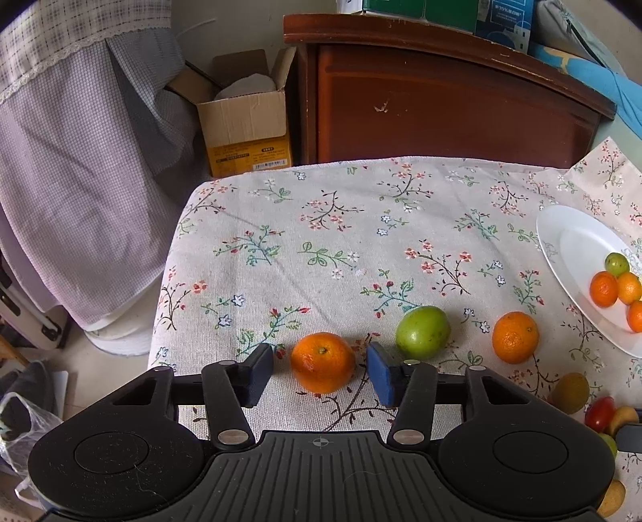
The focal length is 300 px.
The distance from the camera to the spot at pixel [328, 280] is 0.208 m.
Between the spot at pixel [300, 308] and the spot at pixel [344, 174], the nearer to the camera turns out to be the spot at pixel [300, 308].
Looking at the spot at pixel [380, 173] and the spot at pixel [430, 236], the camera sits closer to the spot at pixel [430, 236].
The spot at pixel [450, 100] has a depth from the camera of 0.261 m.
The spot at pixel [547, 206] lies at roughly 0.274 m from the camera.
